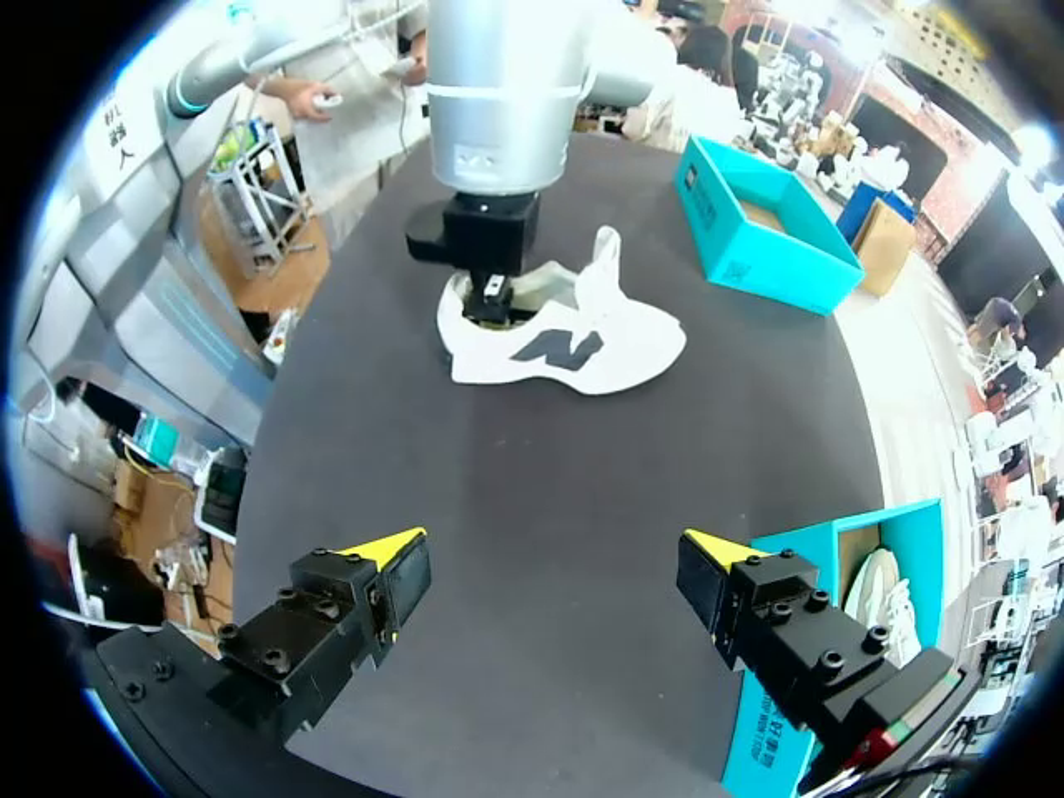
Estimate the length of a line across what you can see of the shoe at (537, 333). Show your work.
Physical size ≈ 22.4 cm
Endpoints: (451, 361), (637, 301)
Apparent size = sqrt((637 - 451)^2 + (361 - 301)^2) = 195 px
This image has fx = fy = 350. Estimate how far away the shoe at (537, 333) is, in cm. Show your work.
Distance = focal length * physical size / apparent size = 350 * 22.4 / 195 = 40.2 cm
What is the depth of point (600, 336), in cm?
36.2
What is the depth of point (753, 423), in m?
0.421
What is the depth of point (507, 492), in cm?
35.9
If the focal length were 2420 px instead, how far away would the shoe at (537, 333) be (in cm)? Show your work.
Distance = focal length * physical size / apparent size = 2420 * 22.4 / 195 = 278.0 cm
